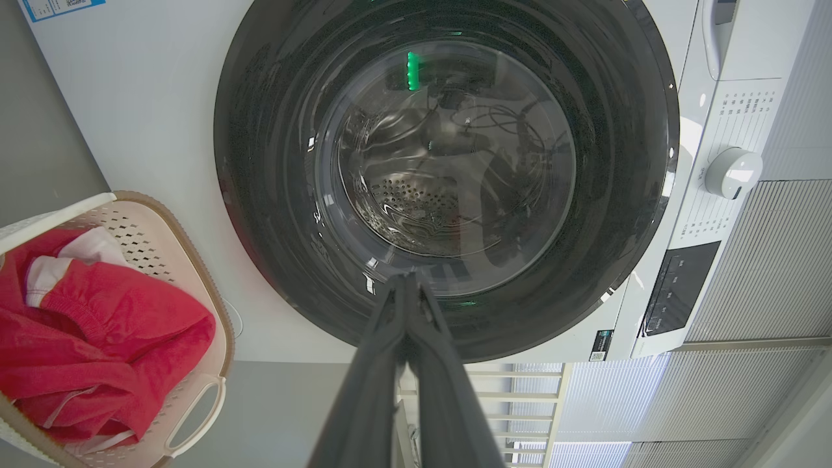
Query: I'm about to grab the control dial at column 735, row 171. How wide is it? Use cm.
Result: That'd be about 4.9 centimetres.
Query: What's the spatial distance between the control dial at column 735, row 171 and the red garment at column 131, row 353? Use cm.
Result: Roughly 68.8 centimetres.
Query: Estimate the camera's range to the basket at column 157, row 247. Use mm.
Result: Looks like 382 millimetres.
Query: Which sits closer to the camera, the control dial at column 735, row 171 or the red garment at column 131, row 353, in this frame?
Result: The control dial is closer.
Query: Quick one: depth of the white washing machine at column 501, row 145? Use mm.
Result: It's roughly 344 millimetres from the lens.
